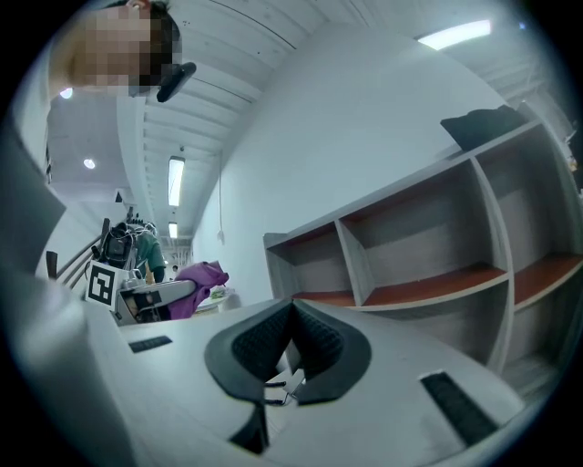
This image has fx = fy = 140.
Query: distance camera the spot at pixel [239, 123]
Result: 1.298 m.
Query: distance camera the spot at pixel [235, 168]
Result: 1.204 m.
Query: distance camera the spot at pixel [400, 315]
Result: 0.279 m.
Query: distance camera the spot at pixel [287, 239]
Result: 0.433 m.
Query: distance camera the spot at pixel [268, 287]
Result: 0.754 m.
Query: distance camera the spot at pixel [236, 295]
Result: 1.105 m.
